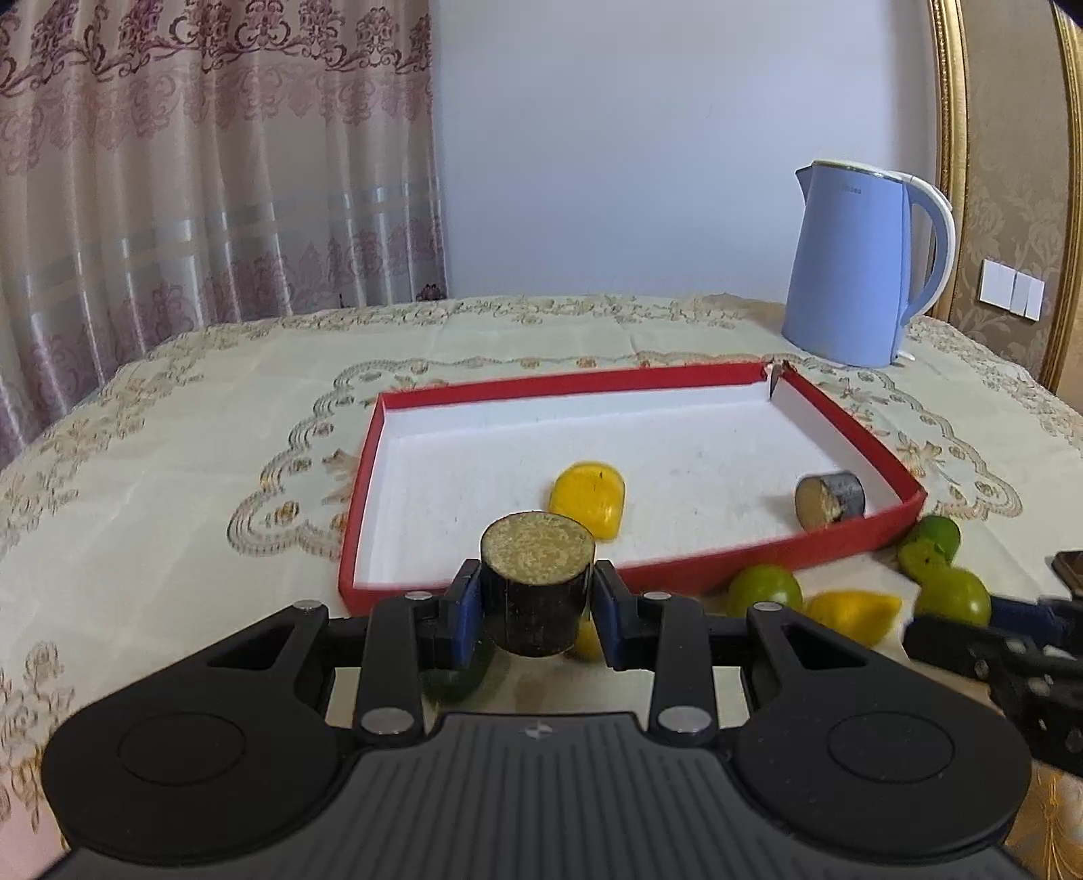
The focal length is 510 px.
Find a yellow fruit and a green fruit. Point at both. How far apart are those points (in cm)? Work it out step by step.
Yellow fruit: pixel (588, 493), depth ≈ 25.8 cm
Green fruit: pixel (761, 581), depth ≈ 19.4 cm
Difference across the image ≈ 7.6 cm
Depth difference = 25.8 − 19.4 = 6.4 cm
Straight-line distance = √(difference across the image² + depth difference²) = √(7.6² + 6.4²) = 9.9 cm
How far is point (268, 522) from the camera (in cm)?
27.3
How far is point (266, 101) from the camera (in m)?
0.710
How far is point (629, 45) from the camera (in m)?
0.915
